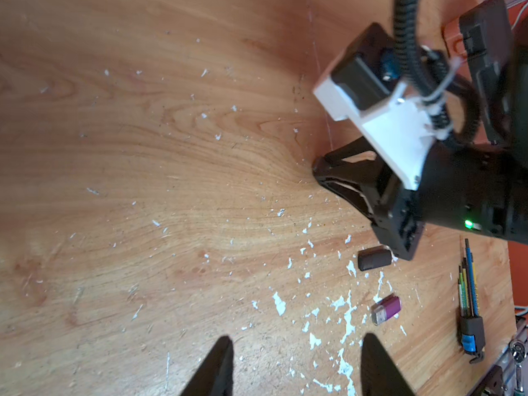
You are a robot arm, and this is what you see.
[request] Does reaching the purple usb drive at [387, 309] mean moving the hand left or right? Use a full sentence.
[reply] To center on the purple usb drive at [387, 309], the arm must translate right.
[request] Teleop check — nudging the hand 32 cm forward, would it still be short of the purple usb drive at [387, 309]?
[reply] no
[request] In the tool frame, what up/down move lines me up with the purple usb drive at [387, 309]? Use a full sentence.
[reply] The TCP, moving up or down in the end effector's frame to center on the purple usb drive at [387, 309], needs to go 17.6 cm down.
